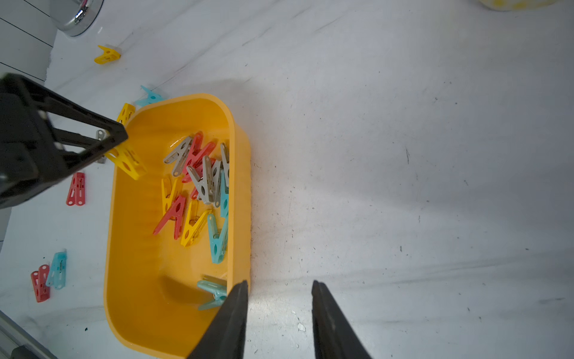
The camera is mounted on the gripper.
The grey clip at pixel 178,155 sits 9.8 inches from the gripper's fingertips.
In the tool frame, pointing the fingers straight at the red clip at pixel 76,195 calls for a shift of 14.2 inches to the left and 3.6 inches down.
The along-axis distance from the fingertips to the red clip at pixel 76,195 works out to 9.4 inches.
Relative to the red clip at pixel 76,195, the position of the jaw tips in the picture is lower.
